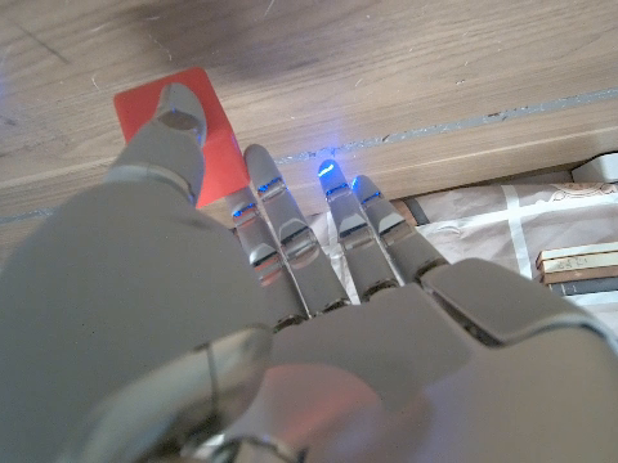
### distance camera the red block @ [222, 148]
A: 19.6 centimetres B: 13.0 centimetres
B

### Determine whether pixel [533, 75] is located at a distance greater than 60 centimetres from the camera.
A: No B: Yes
A

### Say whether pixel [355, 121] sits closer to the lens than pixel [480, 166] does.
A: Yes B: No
A

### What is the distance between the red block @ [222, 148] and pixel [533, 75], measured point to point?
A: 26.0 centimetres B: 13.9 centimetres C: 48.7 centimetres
A

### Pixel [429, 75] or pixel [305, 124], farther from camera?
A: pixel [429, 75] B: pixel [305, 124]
B

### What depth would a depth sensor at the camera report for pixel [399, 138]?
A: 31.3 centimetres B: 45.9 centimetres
A

